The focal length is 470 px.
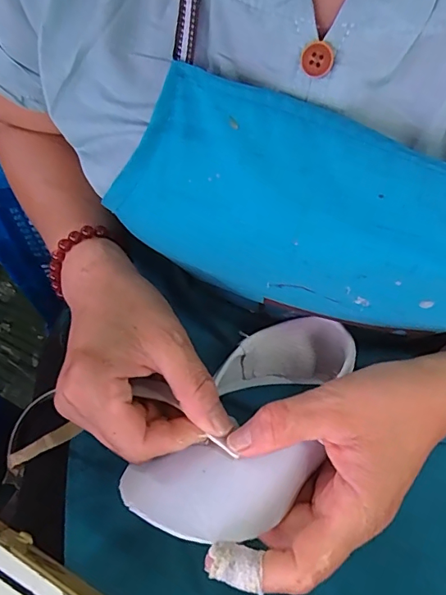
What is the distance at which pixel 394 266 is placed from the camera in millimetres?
209

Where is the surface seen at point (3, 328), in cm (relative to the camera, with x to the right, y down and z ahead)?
(-49.1, 6.9, 105.4)

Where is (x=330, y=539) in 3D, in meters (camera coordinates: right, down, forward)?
(0.047, 0.105, 0.204)

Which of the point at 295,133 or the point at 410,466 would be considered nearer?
the point at 295,133

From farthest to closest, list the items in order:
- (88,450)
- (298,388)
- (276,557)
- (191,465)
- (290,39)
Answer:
(88,450)
(298,388)
(191,465)
(276,557)
(290,39)

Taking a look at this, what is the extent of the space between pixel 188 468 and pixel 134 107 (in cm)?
18.0

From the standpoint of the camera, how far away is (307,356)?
0.319 metres

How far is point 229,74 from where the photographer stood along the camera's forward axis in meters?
0.204

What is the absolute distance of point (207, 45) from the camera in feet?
0.659

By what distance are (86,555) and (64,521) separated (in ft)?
0.110

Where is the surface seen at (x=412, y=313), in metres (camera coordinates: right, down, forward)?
(0.097, 0.008, 0.240)

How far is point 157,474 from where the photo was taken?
0.806 feet

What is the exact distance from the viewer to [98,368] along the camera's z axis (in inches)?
8.92

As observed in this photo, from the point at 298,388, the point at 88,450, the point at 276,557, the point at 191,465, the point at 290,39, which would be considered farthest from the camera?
the point at 88,450

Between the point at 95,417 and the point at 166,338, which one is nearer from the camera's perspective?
the point at 95,417

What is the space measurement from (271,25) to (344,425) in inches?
6.88

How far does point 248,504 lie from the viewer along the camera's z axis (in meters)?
0.229

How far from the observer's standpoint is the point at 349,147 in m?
0.184

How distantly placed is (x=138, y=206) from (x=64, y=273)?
7.2 centimetres

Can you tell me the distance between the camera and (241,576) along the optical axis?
0.205 m

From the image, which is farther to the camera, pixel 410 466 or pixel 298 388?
pixel 298 388

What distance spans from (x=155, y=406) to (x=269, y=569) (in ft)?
0.348

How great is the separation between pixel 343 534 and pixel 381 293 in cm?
11.1
